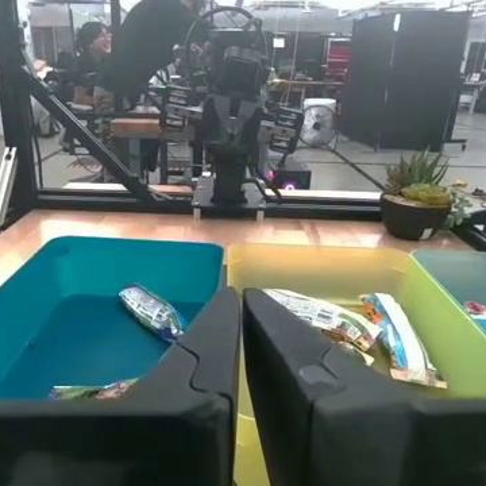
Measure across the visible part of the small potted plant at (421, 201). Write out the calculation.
True size ~ 13.2 cm
Endpoints: (401, 157), (435, 232)
Apparent size = sqrt((435 - 401)**2 + (232 - 157)**2) = 82 px
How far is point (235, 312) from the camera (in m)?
0.090
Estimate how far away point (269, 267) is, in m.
0.474
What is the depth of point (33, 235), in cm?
67.3
